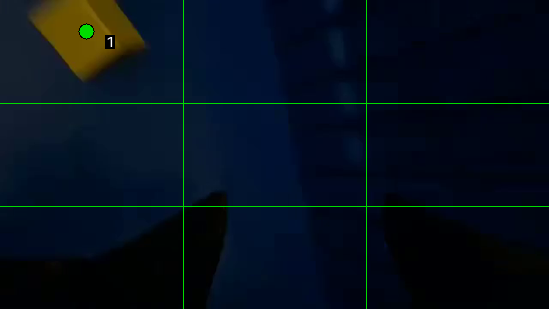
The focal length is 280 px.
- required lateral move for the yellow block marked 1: left
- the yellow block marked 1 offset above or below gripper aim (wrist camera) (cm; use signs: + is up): +6.5
